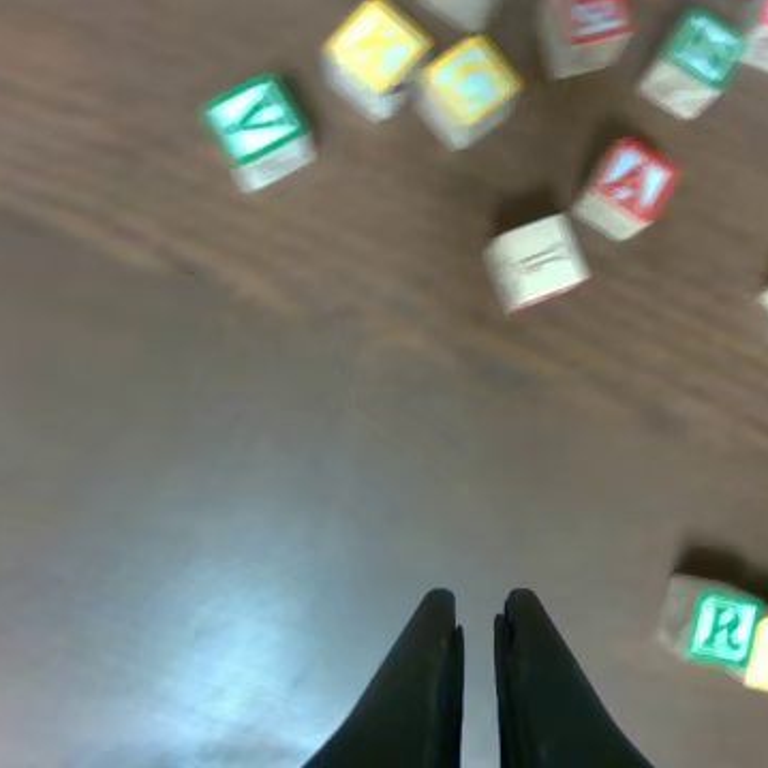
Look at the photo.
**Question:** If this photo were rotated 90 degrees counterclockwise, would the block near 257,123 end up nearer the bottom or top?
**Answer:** bottom

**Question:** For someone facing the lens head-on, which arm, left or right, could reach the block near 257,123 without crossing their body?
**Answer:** right

